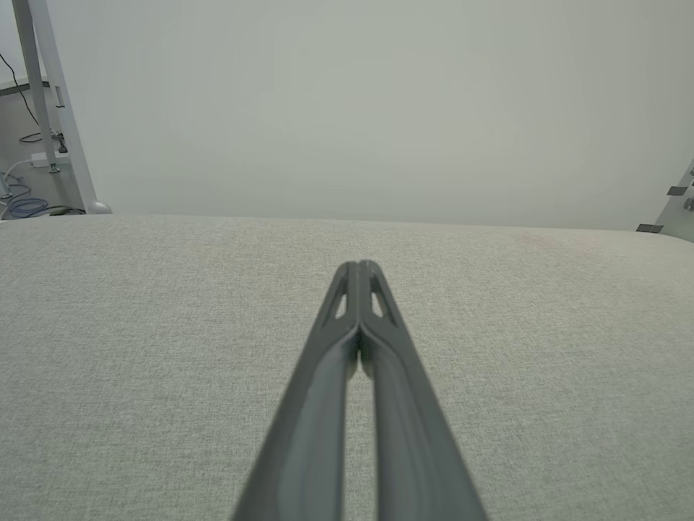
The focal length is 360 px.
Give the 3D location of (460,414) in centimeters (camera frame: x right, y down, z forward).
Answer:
(7.6, 10.4, 24.0)

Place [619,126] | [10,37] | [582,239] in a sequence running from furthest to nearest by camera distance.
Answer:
[10,37] → [619,126] → [582,239]

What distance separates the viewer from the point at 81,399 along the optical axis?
222 mm

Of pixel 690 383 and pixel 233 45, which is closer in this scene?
pixel 690 383

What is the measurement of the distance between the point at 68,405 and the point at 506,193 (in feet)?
2.42

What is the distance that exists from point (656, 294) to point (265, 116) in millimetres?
608

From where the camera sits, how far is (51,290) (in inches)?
11.86

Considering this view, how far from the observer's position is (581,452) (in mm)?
227

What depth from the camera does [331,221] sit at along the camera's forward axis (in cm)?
47.2

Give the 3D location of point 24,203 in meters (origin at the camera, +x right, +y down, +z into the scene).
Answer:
(-1.096, -0.192, 1.148)

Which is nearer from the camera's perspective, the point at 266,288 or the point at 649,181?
the point at 266,288

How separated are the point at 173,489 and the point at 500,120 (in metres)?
0.69

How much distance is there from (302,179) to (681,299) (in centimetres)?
58.1

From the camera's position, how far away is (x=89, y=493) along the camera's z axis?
0.18 meters

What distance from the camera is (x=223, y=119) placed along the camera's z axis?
60.4 cm

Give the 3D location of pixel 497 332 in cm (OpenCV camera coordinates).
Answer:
(12.9, 6.2, 30.5)

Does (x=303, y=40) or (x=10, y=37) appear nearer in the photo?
(x=303, y=40)

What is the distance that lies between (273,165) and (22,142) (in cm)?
171.5

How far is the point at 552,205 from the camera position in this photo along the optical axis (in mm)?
729

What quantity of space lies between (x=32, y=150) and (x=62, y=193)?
0.52 m

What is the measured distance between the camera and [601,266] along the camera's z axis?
1.406ft

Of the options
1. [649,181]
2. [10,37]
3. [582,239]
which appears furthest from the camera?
[10,37]

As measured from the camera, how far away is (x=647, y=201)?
73.3 centimetres
